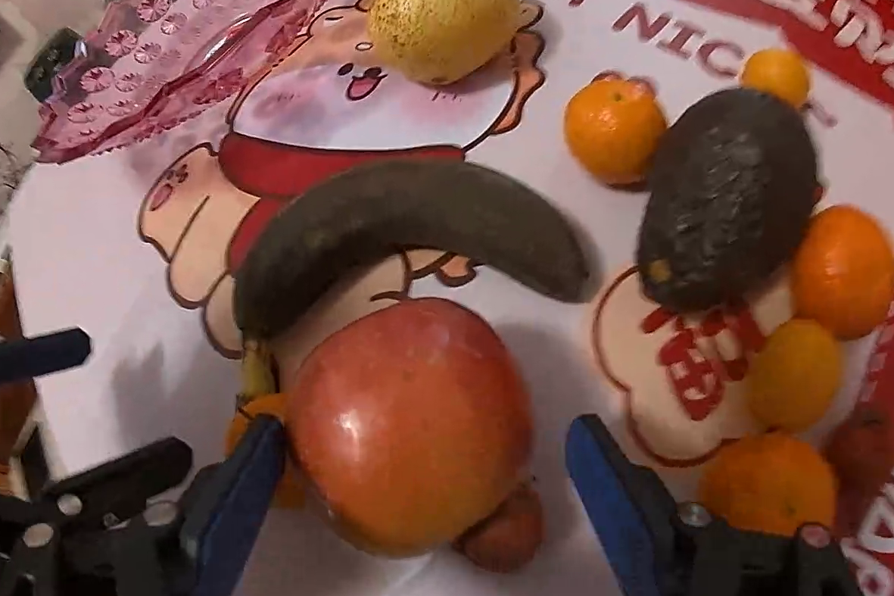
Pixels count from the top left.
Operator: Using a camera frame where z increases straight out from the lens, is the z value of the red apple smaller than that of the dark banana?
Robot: yes
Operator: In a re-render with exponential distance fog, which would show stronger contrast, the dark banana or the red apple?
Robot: the red apple
